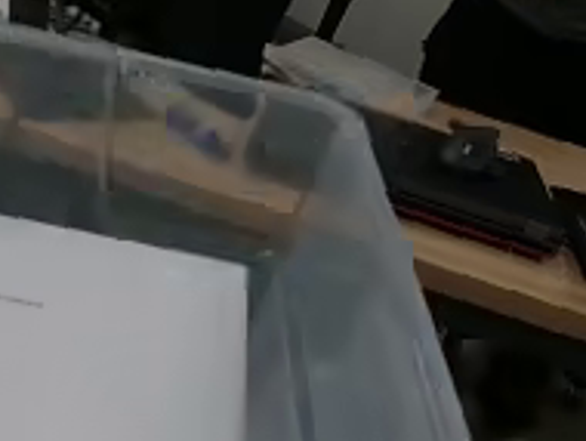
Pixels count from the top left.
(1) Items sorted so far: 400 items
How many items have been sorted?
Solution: 400 items have been sorted so far.
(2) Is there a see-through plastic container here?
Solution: Yes, there is a see-through plastic container in view.
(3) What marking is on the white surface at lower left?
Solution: It has a short, thin dark line on it.
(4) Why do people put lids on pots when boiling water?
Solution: A lid traps heat, so the water boils faster.
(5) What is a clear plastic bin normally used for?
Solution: It is normally used for storing and carrying things.
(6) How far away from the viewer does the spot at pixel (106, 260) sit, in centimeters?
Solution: 33.8
